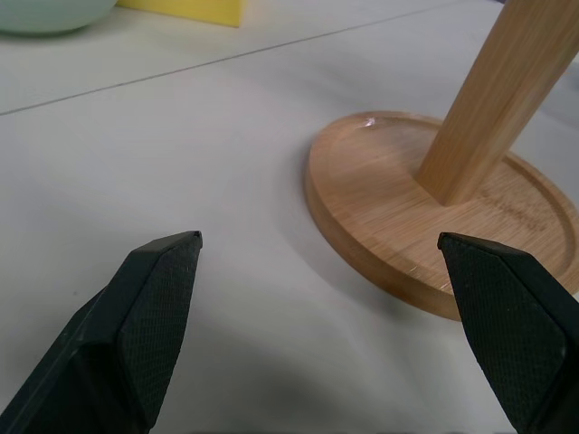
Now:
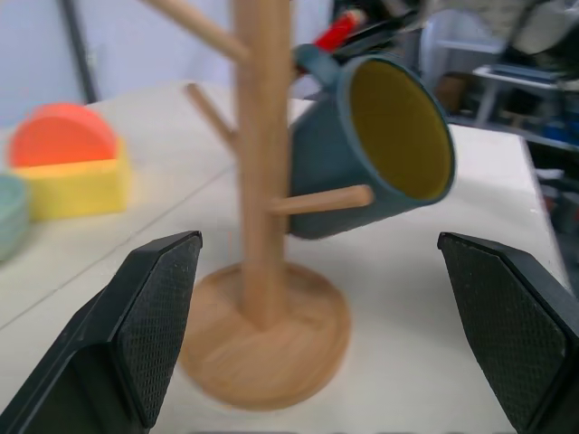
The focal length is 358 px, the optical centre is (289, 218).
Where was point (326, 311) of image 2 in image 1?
[540, 209]
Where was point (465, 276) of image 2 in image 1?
on the gripper
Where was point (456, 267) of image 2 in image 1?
on the gripper
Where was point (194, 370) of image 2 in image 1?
[337, 223]
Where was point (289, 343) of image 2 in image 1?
[488, 232]
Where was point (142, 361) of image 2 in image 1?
on the gripper
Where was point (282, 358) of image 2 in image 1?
hidden
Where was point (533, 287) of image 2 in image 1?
on the gripper
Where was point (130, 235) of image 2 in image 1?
[243, 53]
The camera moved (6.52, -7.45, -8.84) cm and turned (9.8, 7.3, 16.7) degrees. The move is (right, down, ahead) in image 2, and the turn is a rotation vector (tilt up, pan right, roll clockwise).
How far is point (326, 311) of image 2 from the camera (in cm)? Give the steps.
In image 1: (540, 209)
Lens distortion: small
Corrected for the turn = (540, 209) rotated by (-9.8, -7.3, -16.7) degrees = (473, 208)
Shift in x = 473 - 326 = 147 px
Pixels from centre = 473 - 289 = 184 px
Depth = (focal length * move right - pixels from centre * move ahead) / shift = (358 * 6.52 - 184 * (-8.84)) / 147 = (2334.16 - (-1626.56)) / 147 = 3960.72 / 147 = 26.9 cm
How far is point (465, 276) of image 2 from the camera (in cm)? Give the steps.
In image 1: it moves with the camera, so can't triangulate
Depth by eye: about 8.8 cm
